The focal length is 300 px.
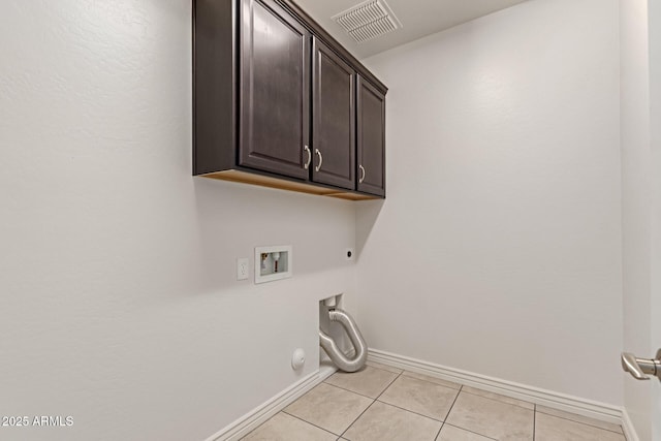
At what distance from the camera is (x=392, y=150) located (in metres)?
2.44

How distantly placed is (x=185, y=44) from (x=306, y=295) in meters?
1.59

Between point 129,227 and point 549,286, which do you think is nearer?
point 129,227

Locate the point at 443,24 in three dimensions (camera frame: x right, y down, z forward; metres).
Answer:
(0.83, -1.43, 2.16)

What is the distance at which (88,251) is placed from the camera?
1.07 metres

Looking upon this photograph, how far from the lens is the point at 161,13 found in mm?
1295

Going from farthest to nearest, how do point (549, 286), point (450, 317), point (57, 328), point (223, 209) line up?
1. point (450, 317)
2. point (549, 286)
3. point (223, 209)
4. point (57, 328)

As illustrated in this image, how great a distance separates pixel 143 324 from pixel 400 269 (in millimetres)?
1782

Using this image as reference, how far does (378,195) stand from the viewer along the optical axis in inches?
92.3

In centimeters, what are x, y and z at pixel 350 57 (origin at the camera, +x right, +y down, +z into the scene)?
(13, -108, 195)

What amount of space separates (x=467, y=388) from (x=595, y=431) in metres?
0.67

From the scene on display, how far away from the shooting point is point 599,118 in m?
1.71

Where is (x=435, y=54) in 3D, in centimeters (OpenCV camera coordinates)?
(80, -127, 226)

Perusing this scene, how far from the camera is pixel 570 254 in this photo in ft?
5.84

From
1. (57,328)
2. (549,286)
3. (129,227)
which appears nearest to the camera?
(57,328)

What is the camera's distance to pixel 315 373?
211 centimetres

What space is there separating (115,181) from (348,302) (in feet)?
6.25

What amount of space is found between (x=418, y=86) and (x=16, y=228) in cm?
244

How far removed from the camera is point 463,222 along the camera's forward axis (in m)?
2.12

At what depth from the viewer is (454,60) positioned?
2.17 meters

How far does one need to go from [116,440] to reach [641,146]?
2412 mm

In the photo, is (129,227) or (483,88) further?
(483,88)
